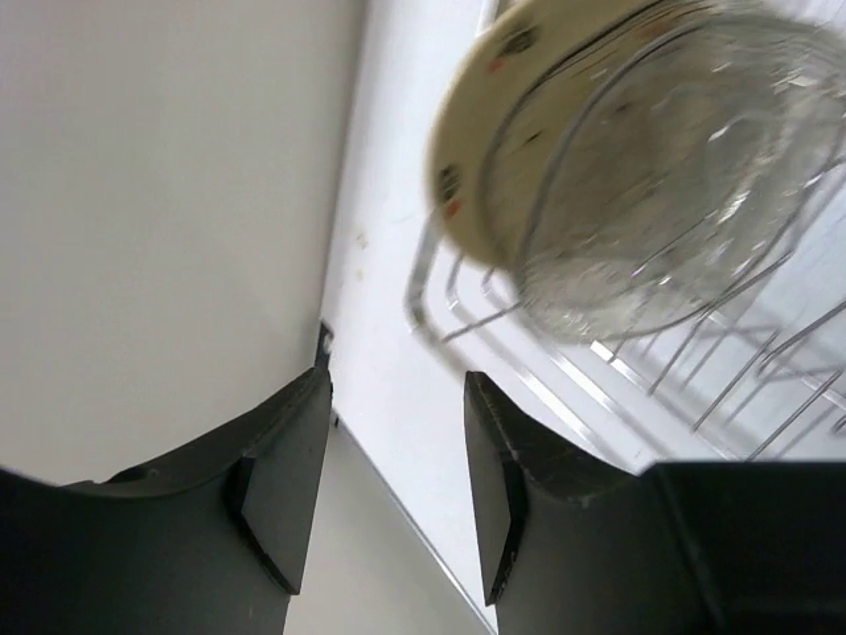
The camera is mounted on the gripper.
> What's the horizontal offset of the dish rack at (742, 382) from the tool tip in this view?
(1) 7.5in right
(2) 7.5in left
1
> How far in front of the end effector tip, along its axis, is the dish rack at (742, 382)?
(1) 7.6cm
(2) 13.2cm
1
